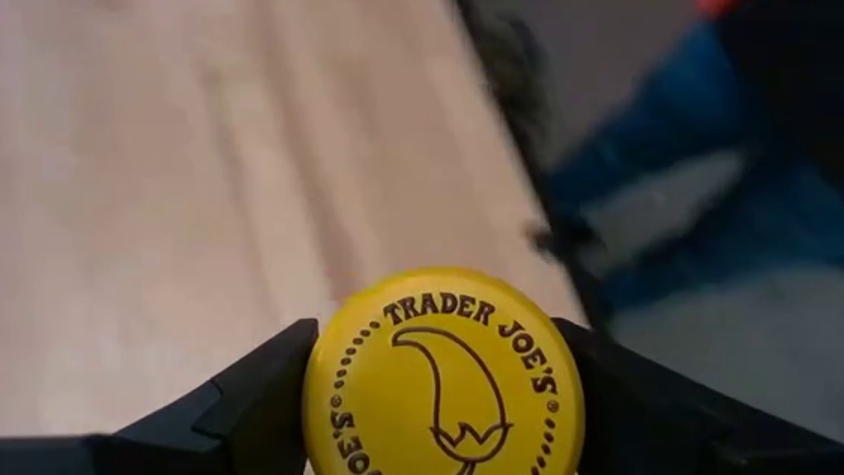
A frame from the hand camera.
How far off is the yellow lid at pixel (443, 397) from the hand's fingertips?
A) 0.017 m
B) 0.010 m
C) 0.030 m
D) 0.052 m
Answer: C)
